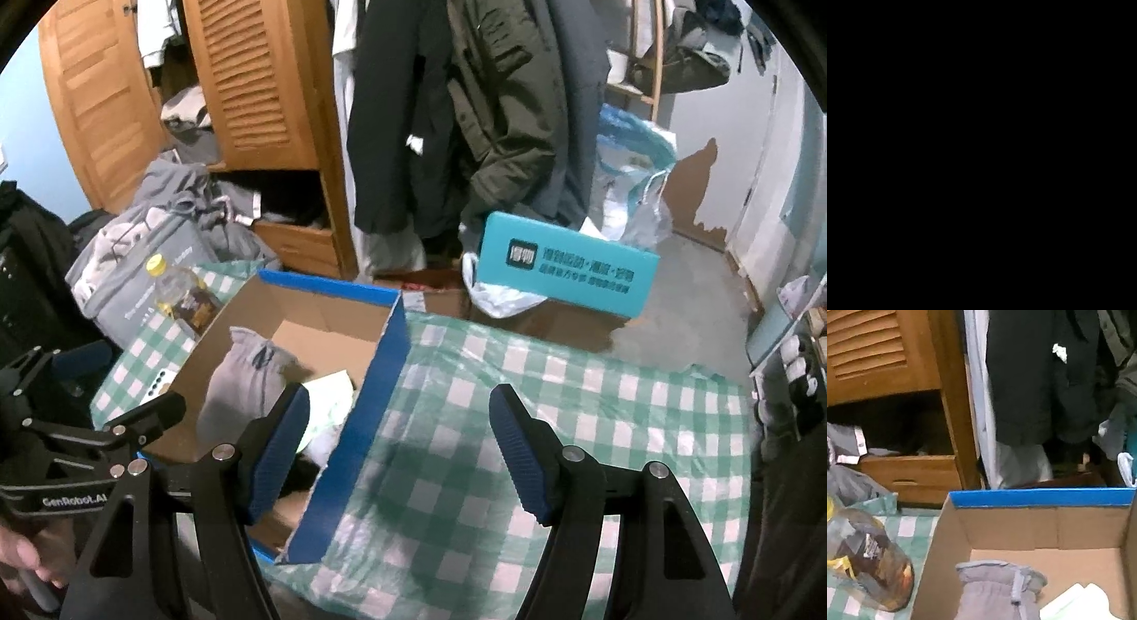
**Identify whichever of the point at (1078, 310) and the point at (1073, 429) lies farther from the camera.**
The point at (1073, 429) sits farther back.

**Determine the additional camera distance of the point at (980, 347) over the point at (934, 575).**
About 33.4 centimeters further away.

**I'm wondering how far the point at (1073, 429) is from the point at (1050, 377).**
Best guess: 12.1 centimeters.

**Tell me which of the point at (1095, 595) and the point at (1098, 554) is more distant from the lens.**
I'd go with the point at (1098, 554).

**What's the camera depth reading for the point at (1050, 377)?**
The depth is 59.8 centimeters.

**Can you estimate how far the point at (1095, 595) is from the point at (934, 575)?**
About 17.7 centimeters.

